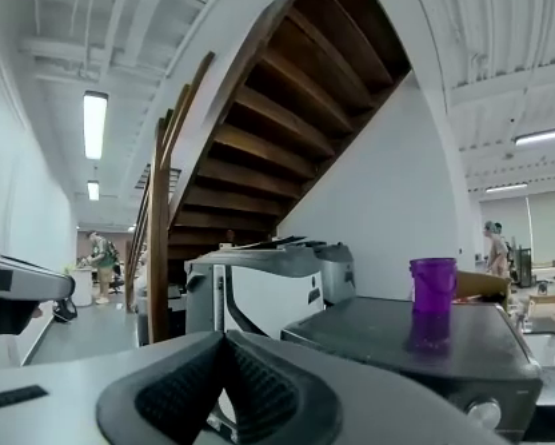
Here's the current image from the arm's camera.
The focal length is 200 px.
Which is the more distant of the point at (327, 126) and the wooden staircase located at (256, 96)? point at (327, 126)
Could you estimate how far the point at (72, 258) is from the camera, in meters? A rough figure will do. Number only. 3.1
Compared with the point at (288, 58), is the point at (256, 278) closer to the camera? Yep
